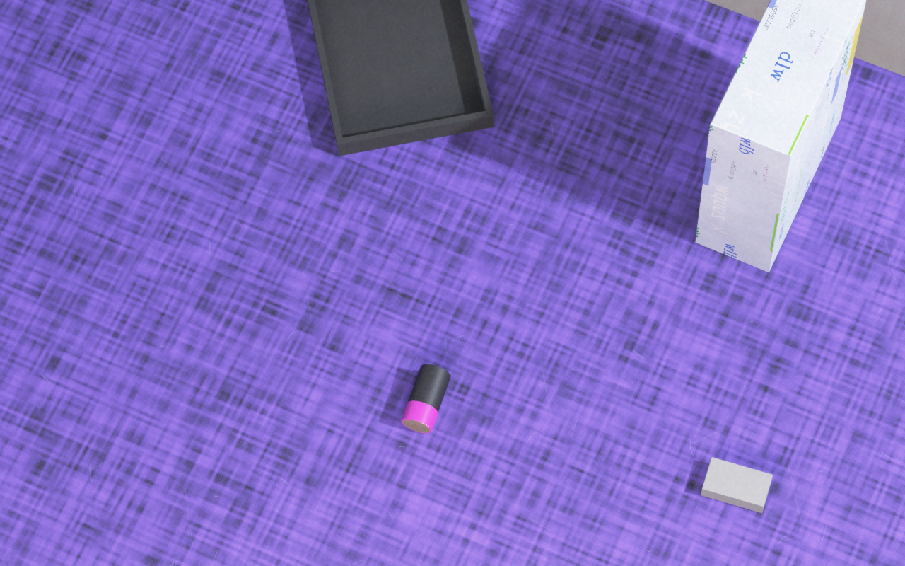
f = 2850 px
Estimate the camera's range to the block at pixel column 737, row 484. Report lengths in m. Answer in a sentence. Its depth is about 2.26 meters.
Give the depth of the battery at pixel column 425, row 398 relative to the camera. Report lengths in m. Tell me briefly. Close to 2.29 meters.
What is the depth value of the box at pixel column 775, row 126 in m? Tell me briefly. 2.17 meters.
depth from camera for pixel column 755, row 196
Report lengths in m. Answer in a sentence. That's 2.24 meters.
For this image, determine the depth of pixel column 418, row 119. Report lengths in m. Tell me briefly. Maybe 2.42 meters.
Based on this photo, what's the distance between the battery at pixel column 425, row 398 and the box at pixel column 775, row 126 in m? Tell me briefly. About 0.36 meters apart.
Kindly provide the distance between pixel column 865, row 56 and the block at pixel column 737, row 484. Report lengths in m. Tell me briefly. ~0.57 meters
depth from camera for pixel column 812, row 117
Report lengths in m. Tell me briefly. Estimated at 2.19 meters.
